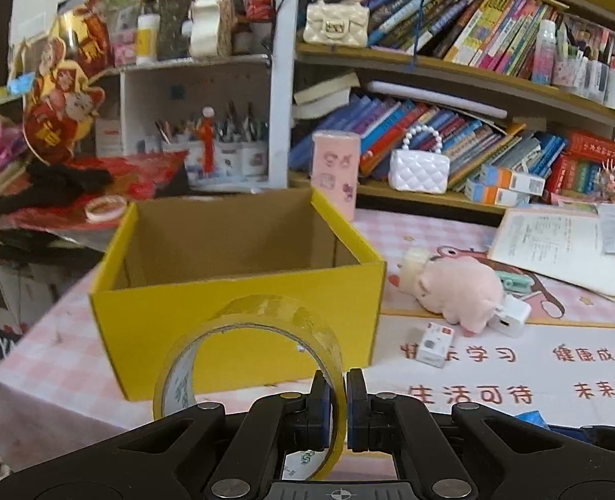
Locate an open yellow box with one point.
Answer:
[240,291]

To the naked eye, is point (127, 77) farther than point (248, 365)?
Yes

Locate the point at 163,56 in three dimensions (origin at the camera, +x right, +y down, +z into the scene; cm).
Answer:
(-36.0, -47.8, 79.7)

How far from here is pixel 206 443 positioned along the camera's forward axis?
76 millimetres

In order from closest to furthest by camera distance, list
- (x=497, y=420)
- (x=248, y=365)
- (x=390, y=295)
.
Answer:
(x=497, y=420), (x=248, y=365), (x=390, y=295)

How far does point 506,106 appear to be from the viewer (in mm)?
777

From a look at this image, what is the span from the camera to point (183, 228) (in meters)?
0.466

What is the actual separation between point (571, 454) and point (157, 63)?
0.967m

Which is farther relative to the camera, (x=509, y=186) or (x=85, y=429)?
(x=509, y=186)

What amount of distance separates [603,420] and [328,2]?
2.708 feet

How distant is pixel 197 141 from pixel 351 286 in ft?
2.598

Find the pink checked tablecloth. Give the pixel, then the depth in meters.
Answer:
(38, 358), 0.337 meters

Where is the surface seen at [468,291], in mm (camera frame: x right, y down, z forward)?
(181, 45, 396)

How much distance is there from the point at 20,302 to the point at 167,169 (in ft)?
3.030

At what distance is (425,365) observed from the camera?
0.366m

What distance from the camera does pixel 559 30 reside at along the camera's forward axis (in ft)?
1.967

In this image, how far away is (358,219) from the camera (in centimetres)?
72.9

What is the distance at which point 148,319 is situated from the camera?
0.273m

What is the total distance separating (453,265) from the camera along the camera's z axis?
425 millimetres
